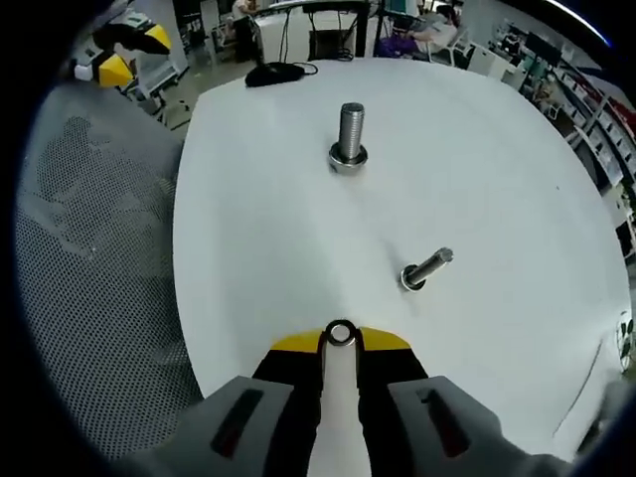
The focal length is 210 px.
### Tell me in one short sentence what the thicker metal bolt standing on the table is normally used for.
It is normally used to fasten parts together by screwing into a nut or a threaded hole.

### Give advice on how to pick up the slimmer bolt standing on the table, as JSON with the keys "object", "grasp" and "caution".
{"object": "slimmer bolt", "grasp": "close the fingers gently around the shank from both sides", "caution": "avoid knocking it over, as it could roll away"}

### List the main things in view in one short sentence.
In view are metal bolts, a white table, a gripper with yellow-tipped fingers, a grey mesh surface, a black object with a cable, and a cluttered room behind.

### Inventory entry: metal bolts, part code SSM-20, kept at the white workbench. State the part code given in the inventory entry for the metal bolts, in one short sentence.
The part code for the metal bolts is SSM-20.

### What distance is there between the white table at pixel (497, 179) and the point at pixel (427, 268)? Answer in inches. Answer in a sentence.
Between the white table at pixel (497, 179) and the point at pixel (427, 268), the distance is 8.0 in.

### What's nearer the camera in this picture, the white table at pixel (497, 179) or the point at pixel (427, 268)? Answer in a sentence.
Comparing the white table at pixel (497, 179) and the point at pixel (427, 268), the smaller distance from the camera belongs to the point at pixel (427, 268).

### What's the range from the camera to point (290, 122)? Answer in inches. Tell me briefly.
Point (290, 122) appears at a camera distance of 9.2 in.

